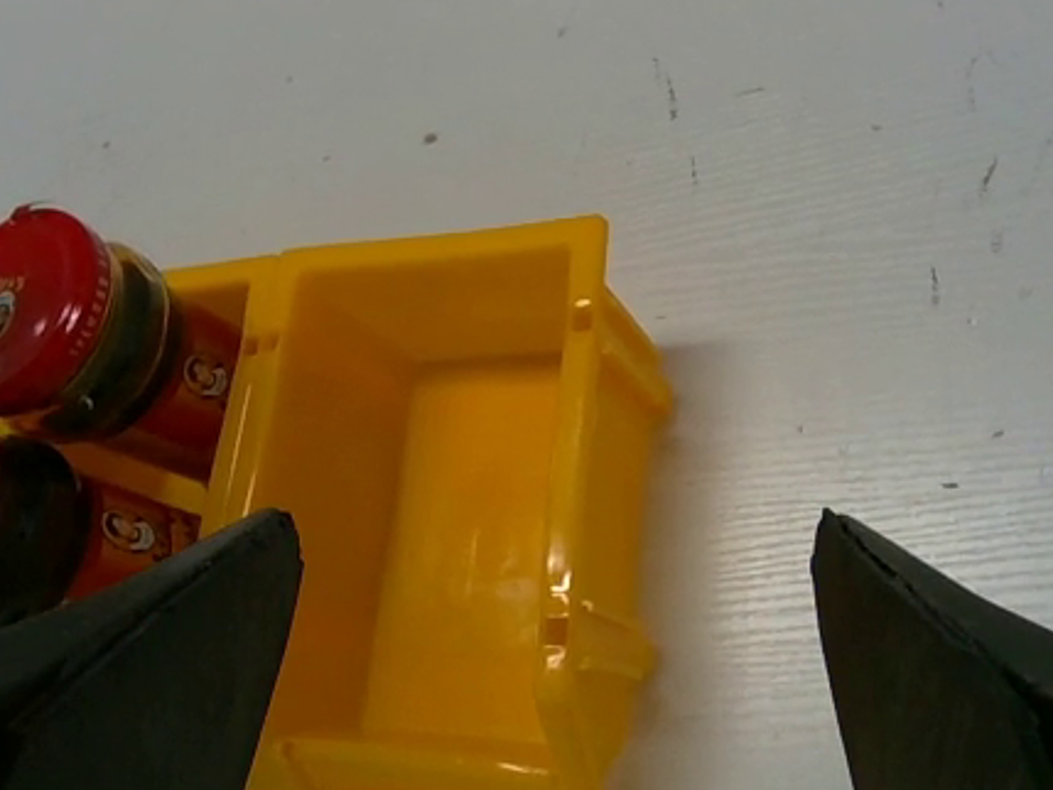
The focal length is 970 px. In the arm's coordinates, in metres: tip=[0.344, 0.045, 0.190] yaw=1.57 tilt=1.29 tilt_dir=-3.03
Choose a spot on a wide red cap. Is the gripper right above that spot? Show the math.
Wide red cap: pixel (23, 302)
Going straight down, the gripper lands at: (782, 676)
Error right in the image ≈ -0.186 m
Error up in the image ≈ 0.097 m
Image right, in the arm's axes = (cos(yaw), sin(yaw)) = (cos(1.57), sin(1.57)) = (0.001, 1.000)
Image up, in the arm's axes = (-sin(yaw), cos(yaw)) = (-1.000, 0.001)
Move = error right × image right + error up × image up = -0.186 × (0.001, 1.000) + 0.097 × (-1.000, 0.001) = (-0.097, -0.186) m
New position = tip + move = (0.344, 0.045) + (-0.097, -0.186) = (0.247, -0.141) m
Length of the move = √((-0.097)² + (-0.186)²) = 0.210 m
Lined up (within 0.02 m)? 0.210 ≥ 0.02, so no
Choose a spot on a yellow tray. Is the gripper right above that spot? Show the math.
Yellow tray: pixel (450, 401)
Going straight down, the gripper lands at: (782, 676)
Error right in the image ≈ -0.120 m
Error up in the image ≈ 0.109 m
Image right, in the arm's axes = (cos(yaw), sin(yaw)) = (cos(1.57), sin(1.57)) = (0.001, 1.000)
Image up, in the arm's axes = (-sin(yaw), cos(yaw)) = (-1.000, 0.001)
Move = error right × image right + error up × image up = -0.120 × (0.001, 1.000) + 0.109 × (-1.000, 0.001) = (-0.109, -0.120) m
New position = tip + move = (0.344, 0.045) + (-0.109, -0.120) = (0.235, -0.075) m
Length of the move = √((-0.109)² + (-0.120)²) = 0.162 m
Lined up (within 0.02 m)? 0.162 ≥ 0.02, so no
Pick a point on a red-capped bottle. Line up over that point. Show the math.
Red-capped bottle: pixel (62, 334)
Going straight down, the gripper lands at: (782, 676)
Error right in the image ≈ -0.171 m
Error up in the image ≈ 0.085 m
Image right, in the arm's axes = (cos(yaw), sin(yaw)) = (cos(1.57), sin(1.57)) = (0.001, 1.000)
Image up, in the arm's axes = (-sin(yaw), cos(yaw)) = (-1.000, 0.001)
Move = error right × image right + error up × image up = -0.171 × (0.001, 1.000) + 0.085 × (-1.000, 0.001) = (-0.085, -0.171) m
New position = tip + move = (0.344, 0.045) + (-0.085, -0.171) = (0.259, -0.126) m
Length of the move = √((-0.085)² + (-0.171)²) = 0.191 m
Lined up to begin with (within 0.02 m)? 0.191 ≥ 0.02, so no
